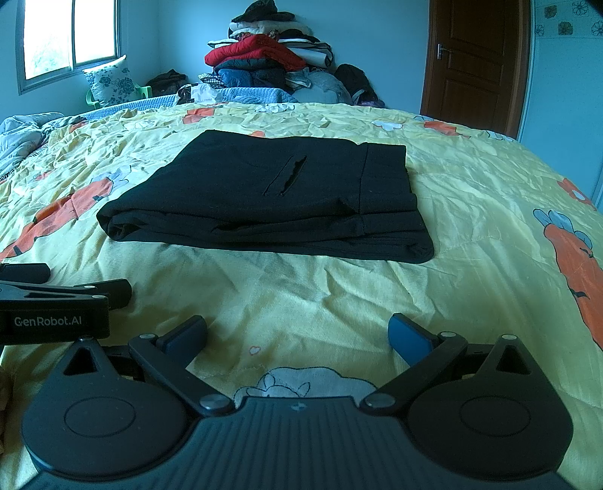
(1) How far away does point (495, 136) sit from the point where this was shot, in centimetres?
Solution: about 52.6 centimetres
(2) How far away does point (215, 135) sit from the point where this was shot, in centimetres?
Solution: about 33.8 centimetres
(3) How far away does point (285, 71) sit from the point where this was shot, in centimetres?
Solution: about 163.3 centimetres
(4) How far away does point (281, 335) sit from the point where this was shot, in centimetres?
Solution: about 14.1 centimetres
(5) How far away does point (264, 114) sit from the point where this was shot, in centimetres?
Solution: about 55.6 centimetres
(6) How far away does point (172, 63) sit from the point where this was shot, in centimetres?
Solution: about 219.8 centimetres
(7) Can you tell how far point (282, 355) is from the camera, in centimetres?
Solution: about 13.3 centimetres
